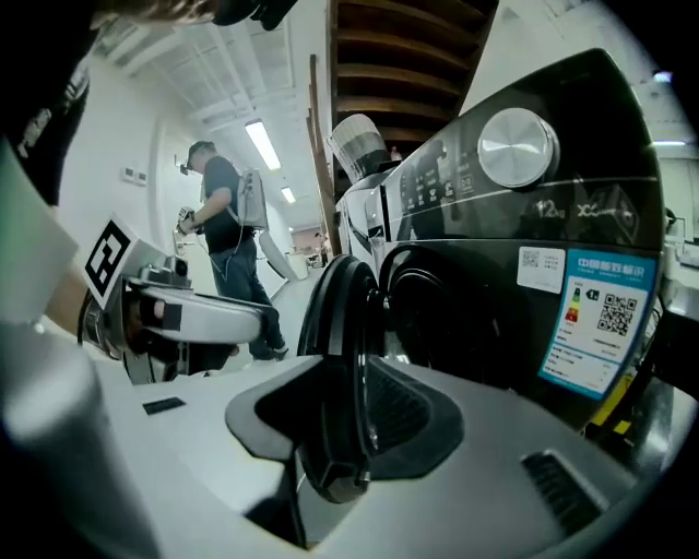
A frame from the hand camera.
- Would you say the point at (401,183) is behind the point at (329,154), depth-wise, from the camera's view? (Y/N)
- N.
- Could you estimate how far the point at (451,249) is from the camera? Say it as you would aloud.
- Nineteen centimetres.
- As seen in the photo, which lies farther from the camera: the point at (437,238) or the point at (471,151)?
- The point at (437,238).
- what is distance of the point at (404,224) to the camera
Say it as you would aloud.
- Twenty-eight centimetres.
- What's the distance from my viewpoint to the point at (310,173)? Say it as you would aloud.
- Three hundred thirty-six centimetres.
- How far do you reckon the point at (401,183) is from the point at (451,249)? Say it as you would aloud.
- Fifteen centimetres.
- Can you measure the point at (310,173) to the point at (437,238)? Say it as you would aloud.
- Four hundred five centimetres.
